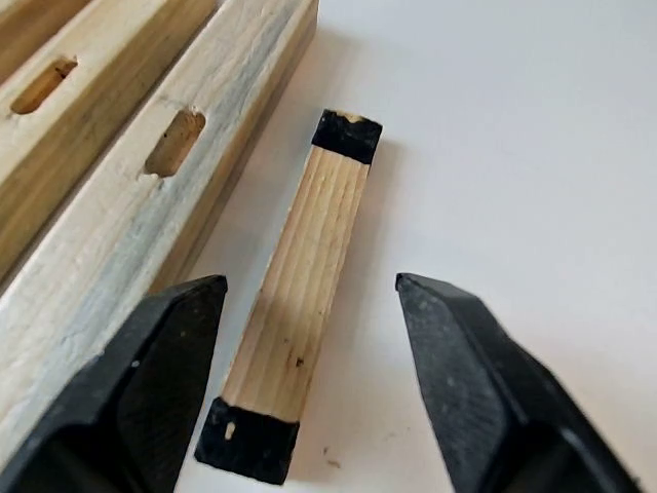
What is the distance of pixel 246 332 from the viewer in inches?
3.87

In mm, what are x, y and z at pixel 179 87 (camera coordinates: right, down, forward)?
(-54, -67, 118)

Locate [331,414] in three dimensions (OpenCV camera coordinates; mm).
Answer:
(3, 52, 107)

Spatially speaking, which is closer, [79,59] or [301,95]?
[79,59]

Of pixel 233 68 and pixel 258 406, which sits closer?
pixel 258 406

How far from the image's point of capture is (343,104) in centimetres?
15.8

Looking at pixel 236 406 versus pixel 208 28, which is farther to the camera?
pixel 208 28

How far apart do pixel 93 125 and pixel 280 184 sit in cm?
7.4

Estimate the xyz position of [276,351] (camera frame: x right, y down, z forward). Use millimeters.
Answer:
(-14, 27, 97)

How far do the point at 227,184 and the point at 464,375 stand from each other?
4.20 inches

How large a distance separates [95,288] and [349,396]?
87mm

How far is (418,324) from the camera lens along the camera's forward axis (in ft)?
0.281

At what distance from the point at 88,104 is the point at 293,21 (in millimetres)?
92

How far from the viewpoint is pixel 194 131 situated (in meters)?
0.117

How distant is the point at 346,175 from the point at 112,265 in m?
0.085

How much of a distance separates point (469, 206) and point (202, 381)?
130 mm

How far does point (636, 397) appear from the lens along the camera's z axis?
0.386 ft

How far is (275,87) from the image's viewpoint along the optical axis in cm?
14.1

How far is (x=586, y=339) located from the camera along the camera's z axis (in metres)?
0.125

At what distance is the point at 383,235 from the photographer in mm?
135

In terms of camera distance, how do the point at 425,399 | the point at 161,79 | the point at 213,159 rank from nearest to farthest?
1. the point at 425,399
2. the point at 213,159
3. the point at 161,79

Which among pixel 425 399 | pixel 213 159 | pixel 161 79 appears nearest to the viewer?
pixel 425 399

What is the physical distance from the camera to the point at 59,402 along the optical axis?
0.053 m
